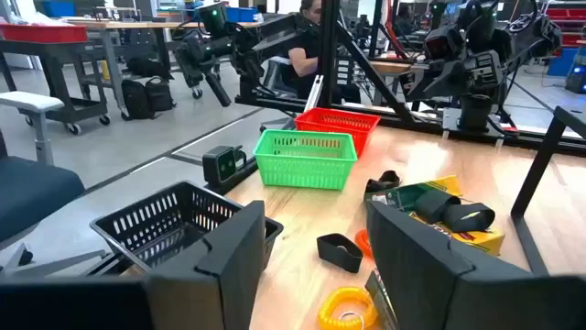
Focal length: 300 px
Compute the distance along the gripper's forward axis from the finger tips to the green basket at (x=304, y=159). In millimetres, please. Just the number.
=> 309
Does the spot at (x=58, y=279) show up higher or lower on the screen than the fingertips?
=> lower
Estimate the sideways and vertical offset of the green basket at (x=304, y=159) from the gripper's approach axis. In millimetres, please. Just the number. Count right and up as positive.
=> 7, -90
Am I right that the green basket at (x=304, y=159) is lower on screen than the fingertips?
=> no
